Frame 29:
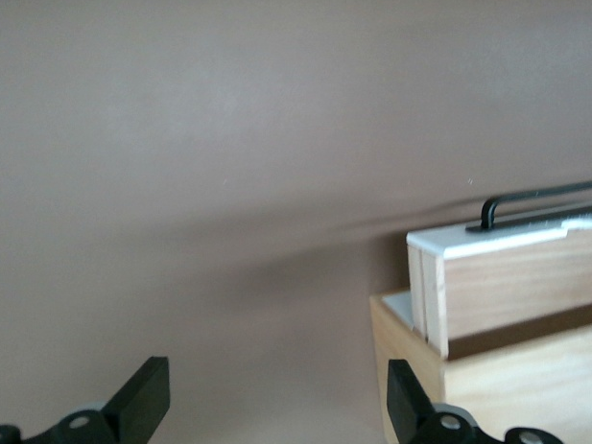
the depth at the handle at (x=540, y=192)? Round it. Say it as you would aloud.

Forty-one centimetres.

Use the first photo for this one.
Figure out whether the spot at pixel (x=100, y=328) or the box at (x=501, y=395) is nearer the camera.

The box at (x=501, y=395).

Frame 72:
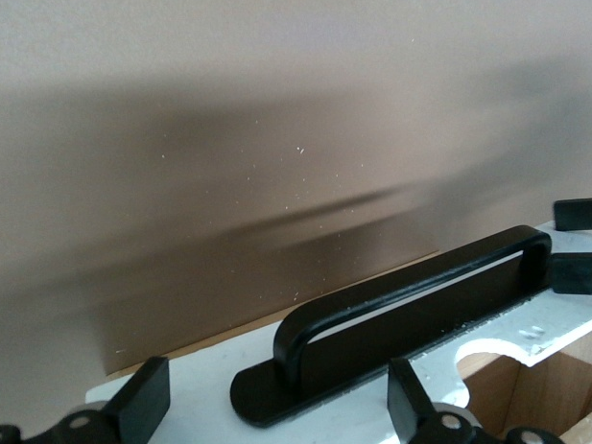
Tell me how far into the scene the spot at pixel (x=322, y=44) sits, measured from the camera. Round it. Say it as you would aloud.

Twenty-six centimetres.

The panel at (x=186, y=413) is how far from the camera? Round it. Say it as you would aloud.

Fifteen centimetres.

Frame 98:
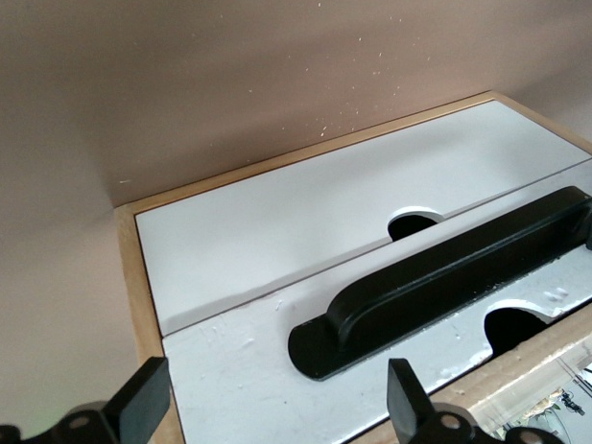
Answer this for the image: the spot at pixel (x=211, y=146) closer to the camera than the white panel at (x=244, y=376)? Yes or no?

No.

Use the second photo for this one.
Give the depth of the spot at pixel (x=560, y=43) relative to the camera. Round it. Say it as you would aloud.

Thirty-eight centimetres.

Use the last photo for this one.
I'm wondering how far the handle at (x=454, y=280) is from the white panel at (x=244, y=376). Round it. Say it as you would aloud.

Twelve centimetres.

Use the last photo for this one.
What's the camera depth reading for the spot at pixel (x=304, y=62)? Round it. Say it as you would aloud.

Twenty-five centimetres.

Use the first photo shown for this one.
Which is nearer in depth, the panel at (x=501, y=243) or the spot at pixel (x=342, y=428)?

The panel at (x=501, y=243).

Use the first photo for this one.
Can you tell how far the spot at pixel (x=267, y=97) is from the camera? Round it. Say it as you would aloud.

Forty-seven centimetres.

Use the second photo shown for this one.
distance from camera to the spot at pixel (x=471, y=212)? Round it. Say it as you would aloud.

Forty-two centimetres.

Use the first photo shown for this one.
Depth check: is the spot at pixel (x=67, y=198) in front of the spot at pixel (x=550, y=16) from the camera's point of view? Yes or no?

Yes.

